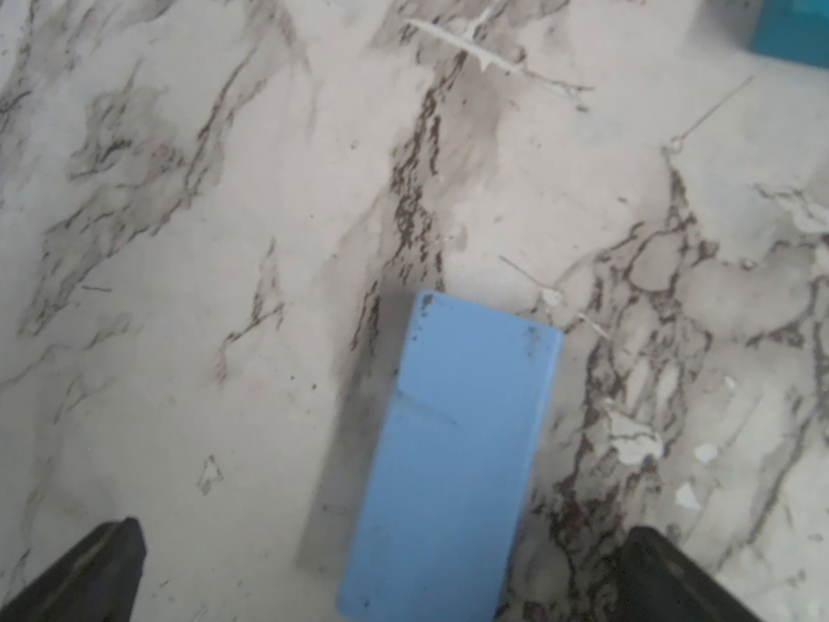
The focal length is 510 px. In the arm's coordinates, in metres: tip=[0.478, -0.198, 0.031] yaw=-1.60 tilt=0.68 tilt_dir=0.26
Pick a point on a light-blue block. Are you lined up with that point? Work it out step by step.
Light-blue block: pixel (456, 454)
Spot straight below the gripper: (371, 541)
Offset right in the picture ≈ 0.017 m
Offset up in the picture ≈ 0.015 m
Picture right, in the arm's axes = (cos(yaw), sin(yaw)) = (cos(-1.60), sin(-1.60)) = (-0.029, -1.000)
Picture up, in the arm's axes = (-sin(yaw), cos(yaw)) = (1.000, -0.029)
Move = offset right × picture right + offset up × picture up = 0.017 × (-0.029, -1.000) + 0.015 × (1.000, -0.029) = (0.015, -0.017) m
New position = tip + move = (0.478, -0.198) + (0.015, -0.017) = (0.493, -0.215) m
Length of the move = √(0.015² + (-0.017)²) = 0.023 m
Lined up (within 0.02 m)? 0.023 ≥ 0.02, so no
